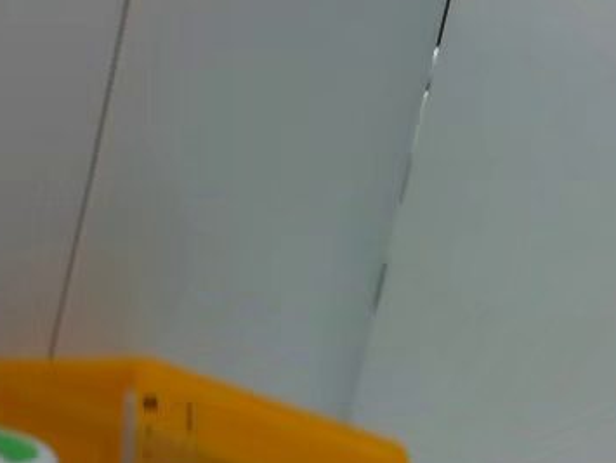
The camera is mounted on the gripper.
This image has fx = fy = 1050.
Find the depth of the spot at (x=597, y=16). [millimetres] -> 860 mm
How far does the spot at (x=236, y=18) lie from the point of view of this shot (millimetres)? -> 654 mm
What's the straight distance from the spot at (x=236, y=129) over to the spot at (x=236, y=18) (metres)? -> 0.069 m
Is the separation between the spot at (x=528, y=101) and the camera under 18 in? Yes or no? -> no
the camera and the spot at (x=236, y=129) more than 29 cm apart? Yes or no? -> yes
